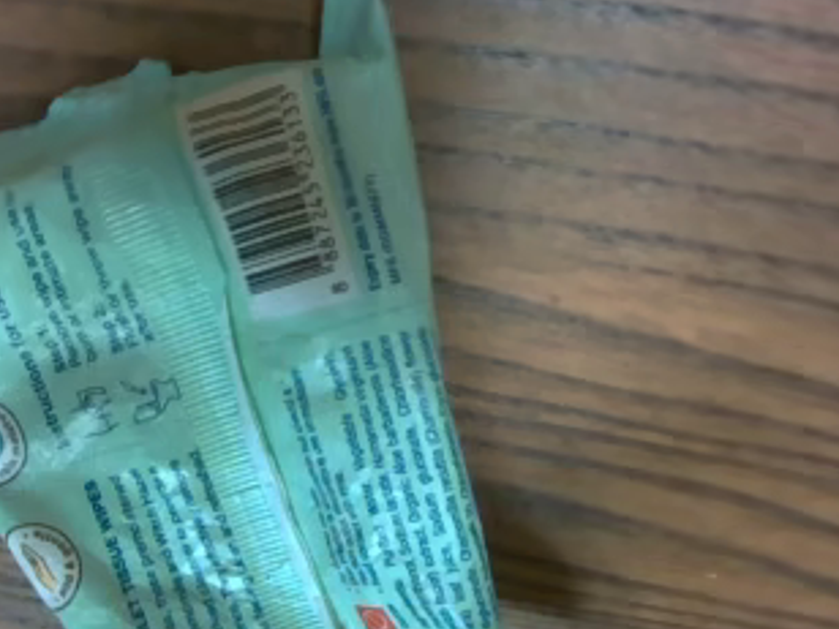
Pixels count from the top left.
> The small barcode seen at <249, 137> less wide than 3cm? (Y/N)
Y
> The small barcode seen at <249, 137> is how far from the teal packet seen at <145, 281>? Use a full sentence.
Going straight from the teal packet seen at <145, 281> to the small barcode seen at <249, 137> covers 2.2cm.
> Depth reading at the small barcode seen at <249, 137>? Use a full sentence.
In this image, the depth of the small barcode seen at <249, 137> is roughly 10.7cm.
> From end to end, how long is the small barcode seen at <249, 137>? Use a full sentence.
Measured end to end, the small barcode seen at <249, 137> is approximately 2.4cm.
